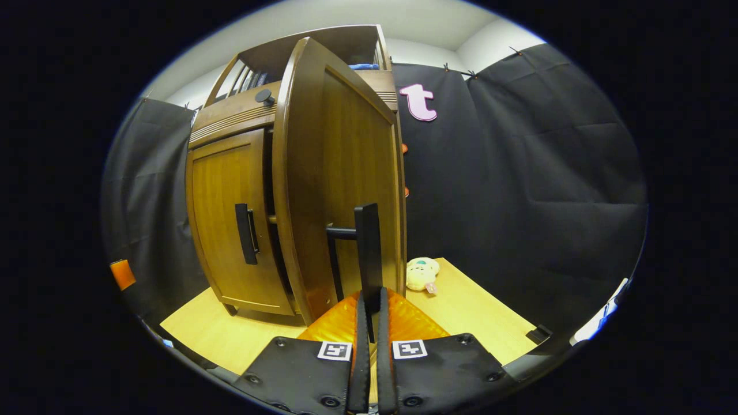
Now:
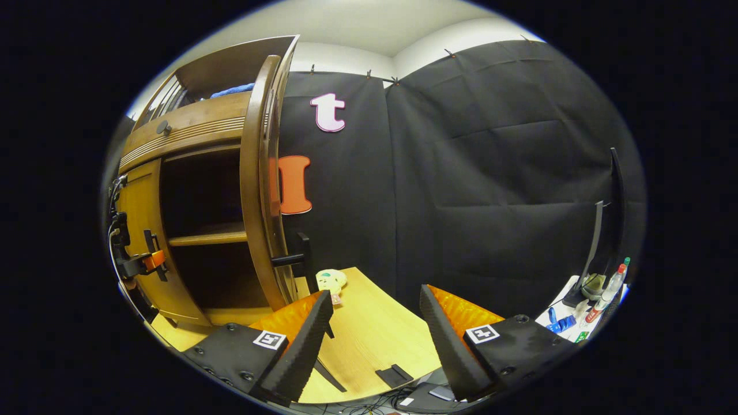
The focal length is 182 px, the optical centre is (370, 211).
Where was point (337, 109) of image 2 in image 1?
[426, 100]
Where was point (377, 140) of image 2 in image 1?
[470, 132]
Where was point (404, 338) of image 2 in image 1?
[496, 329]
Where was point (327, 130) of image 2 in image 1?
[421, 119]
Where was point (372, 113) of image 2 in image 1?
[461, 105]
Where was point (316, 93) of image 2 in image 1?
[404, 83]
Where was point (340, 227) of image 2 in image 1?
[436, 217]
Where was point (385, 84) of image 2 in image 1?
[464, 77]
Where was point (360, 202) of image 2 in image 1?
[456, 192]
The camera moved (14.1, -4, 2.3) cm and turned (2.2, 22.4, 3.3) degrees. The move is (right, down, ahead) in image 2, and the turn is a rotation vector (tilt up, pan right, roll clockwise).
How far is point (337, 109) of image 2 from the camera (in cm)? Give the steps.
In image 1: (426, 100)
Lens distortion: too large to triangulate
Estimated depth ≈ 92.8 cm
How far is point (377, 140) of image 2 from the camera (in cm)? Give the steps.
In image 1: (470, 132)
Lens distortion: too large to triangulate
Estimated depth ≈ 103.1 cm
